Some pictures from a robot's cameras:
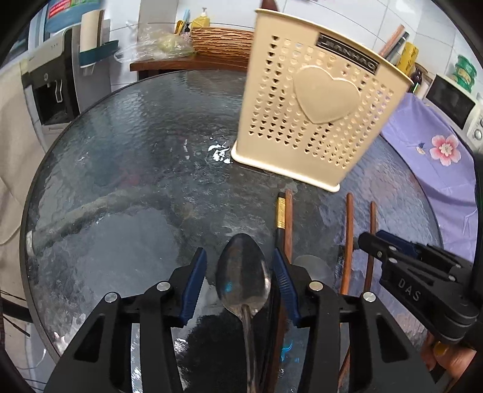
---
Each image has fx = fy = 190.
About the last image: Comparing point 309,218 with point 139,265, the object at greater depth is point 309,218.
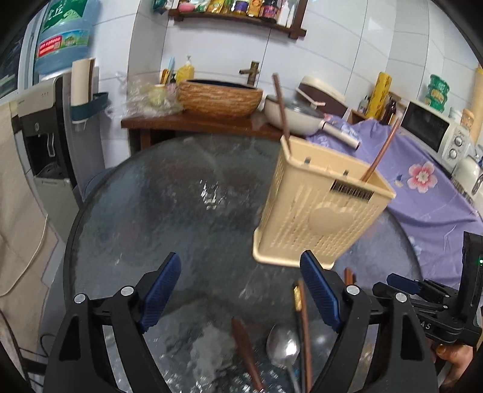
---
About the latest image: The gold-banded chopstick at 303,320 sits 7 inches from the camera.
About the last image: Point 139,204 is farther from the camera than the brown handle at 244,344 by 5 inches.
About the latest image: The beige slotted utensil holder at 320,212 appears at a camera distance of 7 inches.
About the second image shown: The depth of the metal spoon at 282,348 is 6 inches.
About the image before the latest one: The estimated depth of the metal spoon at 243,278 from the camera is 4 inches.
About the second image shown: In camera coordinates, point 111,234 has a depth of 9 inches.
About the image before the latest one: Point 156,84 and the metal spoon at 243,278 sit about 17 inches from each other.
